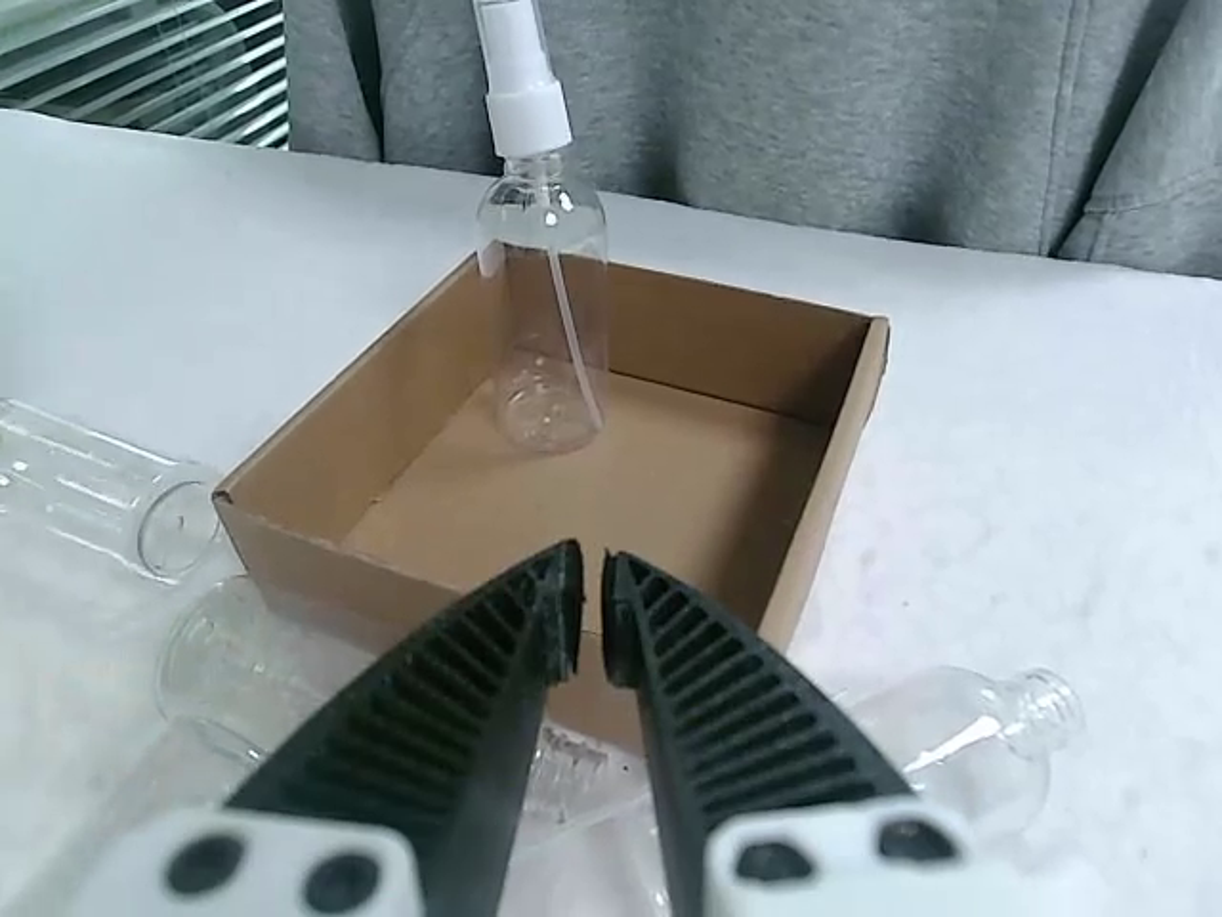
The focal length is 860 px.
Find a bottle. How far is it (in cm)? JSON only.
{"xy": [543, 306], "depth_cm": 27.8}
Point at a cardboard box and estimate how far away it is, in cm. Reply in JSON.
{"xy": [728, 344], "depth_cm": 30.6}
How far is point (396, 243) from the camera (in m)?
0.434
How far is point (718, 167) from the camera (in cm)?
42.1
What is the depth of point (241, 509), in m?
0.222
